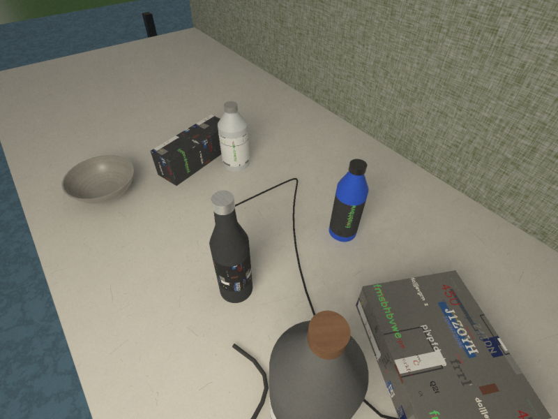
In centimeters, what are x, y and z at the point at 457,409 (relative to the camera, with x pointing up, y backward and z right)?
(-25.3, -42.3, 22.6)

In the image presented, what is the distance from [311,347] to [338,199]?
405 mm

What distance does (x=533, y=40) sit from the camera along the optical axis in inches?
22.00

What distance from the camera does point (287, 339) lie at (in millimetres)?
294

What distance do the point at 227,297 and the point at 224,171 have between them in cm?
35.8

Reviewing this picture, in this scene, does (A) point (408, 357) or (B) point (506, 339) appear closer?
(A) point (408, 357)

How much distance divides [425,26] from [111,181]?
77.5 centimetres

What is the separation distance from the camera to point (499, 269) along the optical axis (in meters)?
0.646

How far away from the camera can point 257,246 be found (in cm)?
67.7

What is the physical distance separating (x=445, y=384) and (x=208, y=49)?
136.0 cm

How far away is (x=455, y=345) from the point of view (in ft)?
1.572

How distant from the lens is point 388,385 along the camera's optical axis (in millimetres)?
492

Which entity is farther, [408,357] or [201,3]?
[201,3]

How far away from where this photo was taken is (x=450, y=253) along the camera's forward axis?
0.671 meters

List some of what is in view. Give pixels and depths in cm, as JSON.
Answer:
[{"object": "bottle", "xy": [230, 250], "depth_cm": 48.5}, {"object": "box", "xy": [187, 151], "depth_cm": 77.3}]

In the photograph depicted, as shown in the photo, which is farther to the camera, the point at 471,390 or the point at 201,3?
the point at 201,3

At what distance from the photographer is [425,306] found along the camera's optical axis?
52.0cm

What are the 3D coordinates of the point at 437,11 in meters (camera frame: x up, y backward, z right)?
(0.390, -0.660, 0.313)
